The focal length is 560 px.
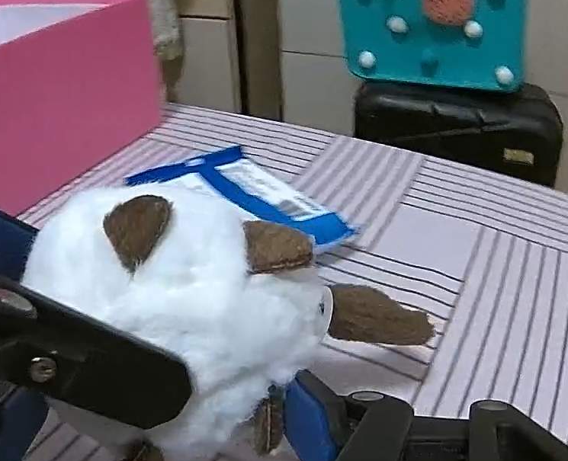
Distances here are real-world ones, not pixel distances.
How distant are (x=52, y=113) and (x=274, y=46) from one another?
37.58 inches

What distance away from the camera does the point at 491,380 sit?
8.99 inches

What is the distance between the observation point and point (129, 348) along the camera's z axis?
0.324 ft

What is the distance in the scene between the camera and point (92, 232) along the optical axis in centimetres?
12.2

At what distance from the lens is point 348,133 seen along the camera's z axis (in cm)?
115.8

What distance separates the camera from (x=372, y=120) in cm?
88.9

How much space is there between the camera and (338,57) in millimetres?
1082

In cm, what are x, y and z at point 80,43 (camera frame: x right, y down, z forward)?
(-12.8, -12.4, 33.9)

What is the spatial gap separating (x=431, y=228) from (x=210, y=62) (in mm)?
1115

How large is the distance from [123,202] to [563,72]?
101.5cm

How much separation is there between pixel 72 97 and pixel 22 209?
0.081 meters

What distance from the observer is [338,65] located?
1.089 meters

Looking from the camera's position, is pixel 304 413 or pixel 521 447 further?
pixel 304 413

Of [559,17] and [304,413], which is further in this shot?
[559,17]

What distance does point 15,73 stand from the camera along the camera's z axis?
298mm

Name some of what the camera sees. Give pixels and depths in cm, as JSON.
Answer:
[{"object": "pink box", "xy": [13, 96], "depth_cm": 30.1}]

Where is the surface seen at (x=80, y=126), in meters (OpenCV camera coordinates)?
(-0.135, -0.071, 0.361)

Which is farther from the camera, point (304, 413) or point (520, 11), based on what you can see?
point (520, 11)
